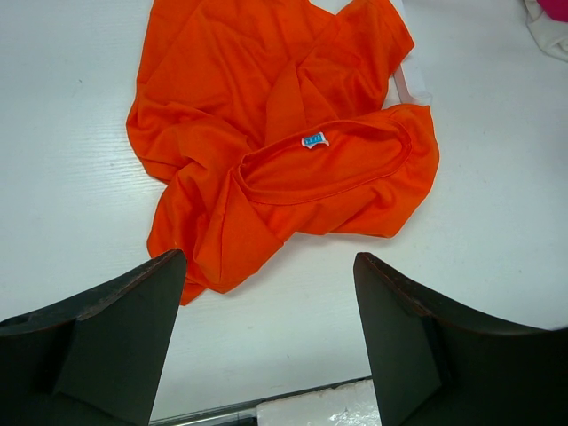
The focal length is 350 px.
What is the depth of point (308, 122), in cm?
40.3
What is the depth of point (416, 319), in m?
0.081
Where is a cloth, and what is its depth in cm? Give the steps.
Position in the image: (243, 82)
Opposite edges: (139, 157), (423, 107)
Apparent size = sqrt((423 - 139)^2 + (157 - 107)^2) = 288 px
True size: about 32.6 cm
Distance from the camera = focal length * true size / apparent size = 350 * 32.6 / 288 = 39.6 cm
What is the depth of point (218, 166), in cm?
35.1
